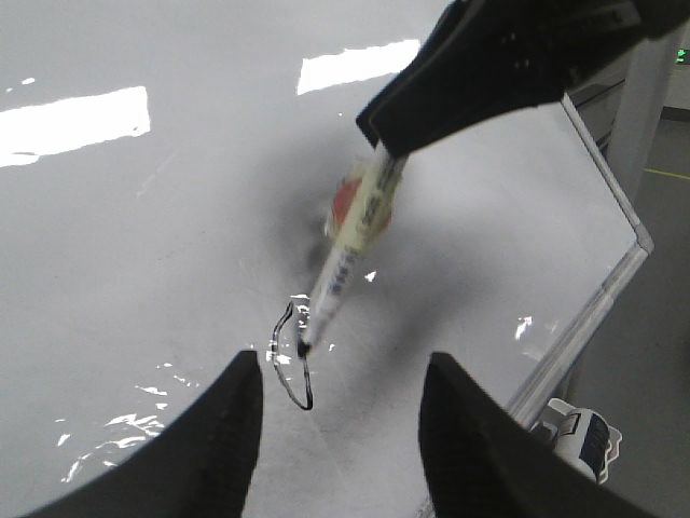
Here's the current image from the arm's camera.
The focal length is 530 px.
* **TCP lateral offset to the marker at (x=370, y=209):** 1.3 cm right
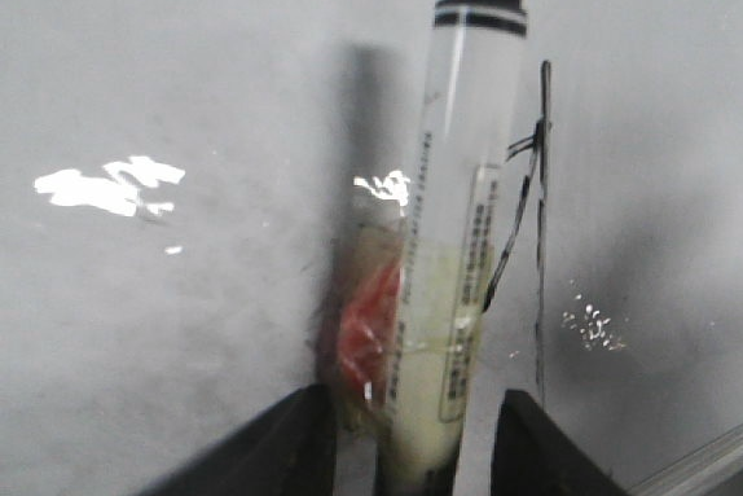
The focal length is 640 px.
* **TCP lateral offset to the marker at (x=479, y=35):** 1.0 cm right
